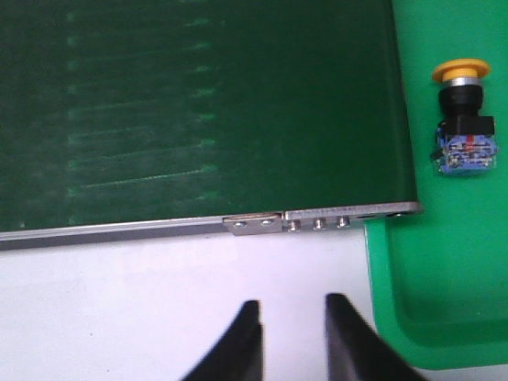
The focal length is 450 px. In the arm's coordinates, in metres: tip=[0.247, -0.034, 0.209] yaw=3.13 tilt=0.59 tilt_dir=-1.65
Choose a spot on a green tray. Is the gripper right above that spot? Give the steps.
Green tray: pixel (480, 276)
Spot straight below the gripper: (287, 321)
Gap right in the picture ≈ 0.134 m
Gap up in the picture ≈ 0.029 m
Picture right, in the arm's axes = (cos(yaw), sin(yaw)) = (cos(3.13), sin(3.13)) = (-1.000, 0.012)
Picture up, in the arm's axes = (-sin(yaw), cos(yaw)) = (-0.012, -1.000)
Move = gap right × picture right + gap up × picture up = 0.134 × (-1.000, 0.012) + 0.029 × (-0.012, -1.000) = (-0.134, -0.027) m
Target = tip + move = (0.247, -0.034) + (-0.134, -0.027) = (0.113, -0.061) m
Distance to move = √((-0.134)² + (-0.027)²) = 0.137 m
Lined up (within 0.02 m)? 0.137 ≥ 0.02, so no
